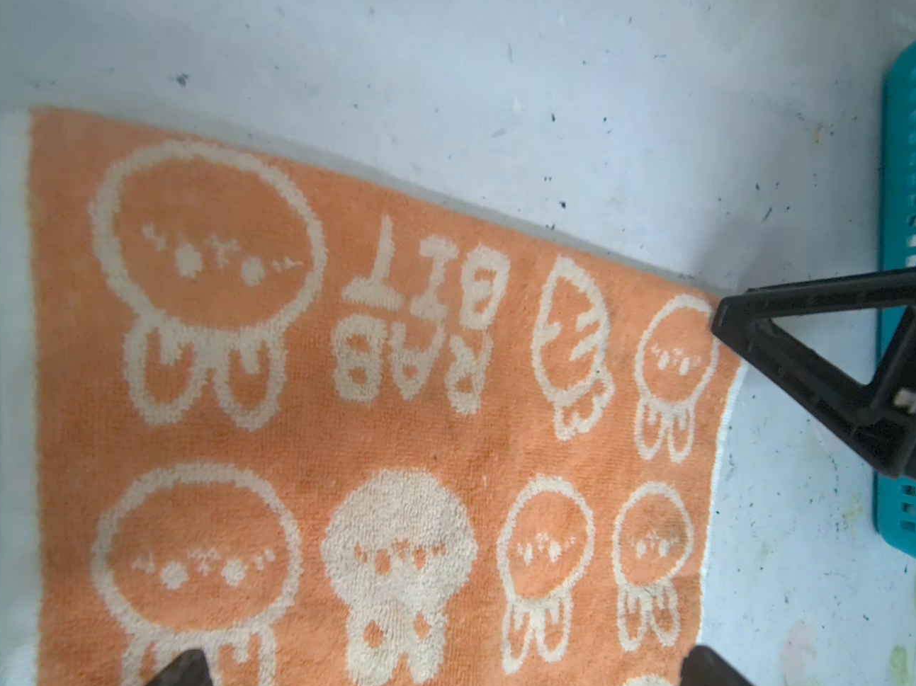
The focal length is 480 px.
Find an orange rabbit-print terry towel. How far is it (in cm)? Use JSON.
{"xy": [364, 420], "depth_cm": 15.0}
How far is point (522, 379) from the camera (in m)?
0.175
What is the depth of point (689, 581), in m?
0.227
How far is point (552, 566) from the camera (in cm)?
18.7
